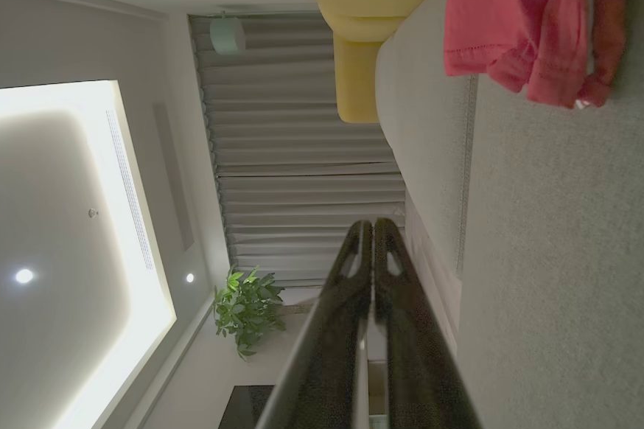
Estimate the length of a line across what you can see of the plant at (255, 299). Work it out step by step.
Real size ≈ 76.1 cm
Edge pixels: (220, 335), (275, 280)
Apparent size = √((275 - 220)² + (335 - 280)²) = 78 px
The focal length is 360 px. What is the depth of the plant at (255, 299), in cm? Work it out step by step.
Depth = focal length · real size / apparent size = 360 · 76.1 / 78 = 351.2 cm
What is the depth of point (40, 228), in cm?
216.8
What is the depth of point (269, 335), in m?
3.504
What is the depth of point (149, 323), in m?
3.189
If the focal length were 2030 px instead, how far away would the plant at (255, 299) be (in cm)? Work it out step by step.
Depth = focal length · real size / apparent size = 2030 · 76.1 / 78 = 1980.6 cm
